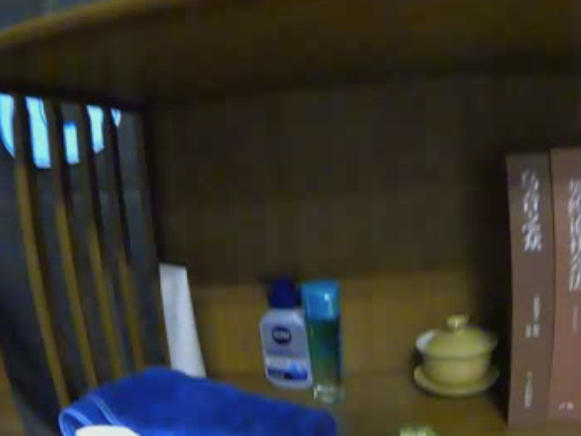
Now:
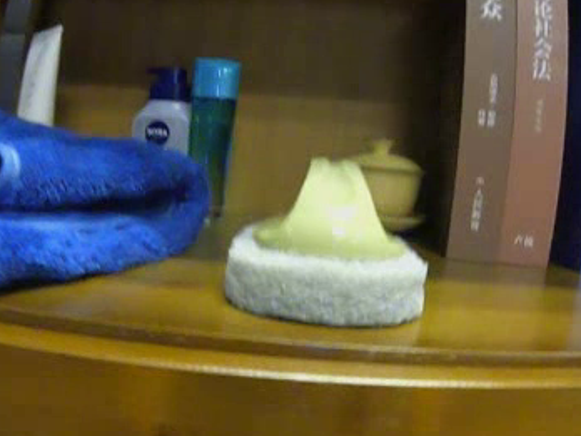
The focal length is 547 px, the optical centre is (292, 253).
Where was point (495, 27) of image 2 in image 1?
[536, 256]
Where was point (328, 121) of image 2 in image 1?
[412, 292]
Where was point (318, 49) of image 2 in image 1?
[397, 230]
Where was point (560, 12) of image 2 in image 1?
out of view
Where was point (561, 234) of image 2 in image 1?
out of view
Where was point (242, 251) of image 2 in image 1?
out of view
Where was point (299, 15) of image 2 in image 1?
[376, 201]
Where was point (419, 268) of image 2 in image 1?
out of view
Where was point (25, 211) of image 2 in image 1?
out of view
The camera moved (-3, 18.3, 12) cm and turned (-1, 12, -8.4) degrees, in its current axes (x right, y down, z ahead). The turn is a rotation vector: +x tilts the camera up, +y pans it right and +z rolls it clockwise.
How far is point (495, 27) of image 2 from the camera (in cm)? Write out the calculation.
Same point in image 1: (536, 256)
Lens distortion: too large to triangulate
Depth by eye ≈ 31.1 cm
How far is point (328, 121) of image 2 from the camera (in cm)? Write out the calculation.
Same point in image 1: (412, 292)
Lens distortion: too large to triangulate
Depth by eye ≈ 48.1 cm
